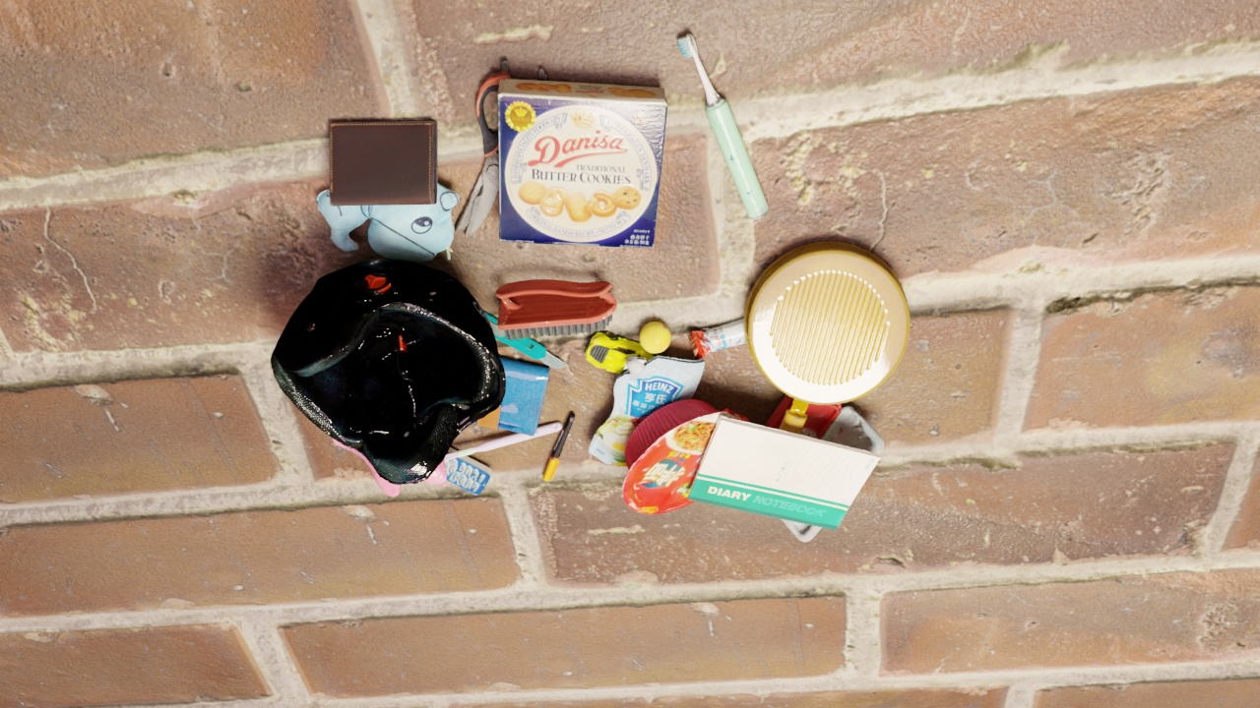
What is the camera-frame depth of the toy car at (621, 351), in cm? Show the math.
Opposite edges: (589, 337), (651, 357)
Physical span parallel to the image plane ≈ 8.4 cm
Span in the image = sqrt((651 - 589)^2 + (357 - 337)^2) = 65 px
Focal length ≈ 900 px
Distance = focal length * physical span / span in the image = 900 * 8.4 / 65 = 116.3 cm
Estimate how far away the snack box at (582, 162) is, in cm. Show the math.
Opposite edges: (582, 82), (582, 244)
Physical span parallel to the image plane ≈ 18.1 cm
Span in the image = 244 - 82 = 162 px
Distance = focal length * physical span / span in the image = 900 * 18.1 / 162 = 100.6 cm
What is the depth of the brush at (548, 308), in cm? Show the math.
Opposite edges: (498, 311), (616, 302)
Physical span parallel to the image plane ≈ 14.4 cm
Span in the image = sqrt((616 - 498)^2 + (311 - 302)^2) = 118 px
Distance = focal length * physical span / span in the image = 900 * 14.4 / 118 = 109.8 cm
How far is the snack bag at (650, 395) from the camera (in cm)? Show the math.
Opposite edges: (702, 359), (601, 462)
Physical span parallel to the image plane ≈ 18.9 cm
Span in the image = sqrt((702 - 601)^2 + (462 - 359)^2) = 144 px
Distance = focal length * physical span / span in the image = 900 * 18.9 / 144 = 118.1 cm
